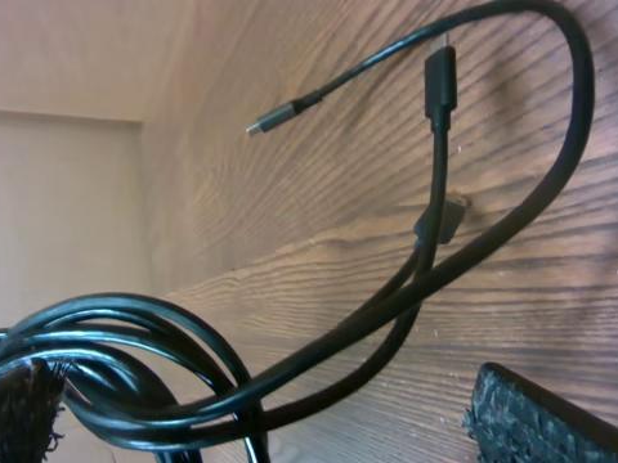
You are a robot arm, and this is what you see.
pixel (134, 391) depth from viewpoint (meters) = 0.107
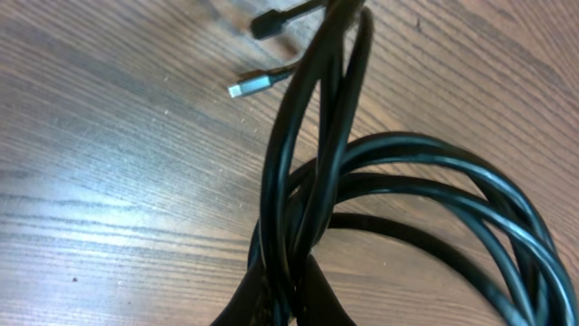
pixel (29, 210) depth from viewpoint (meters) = 0.209
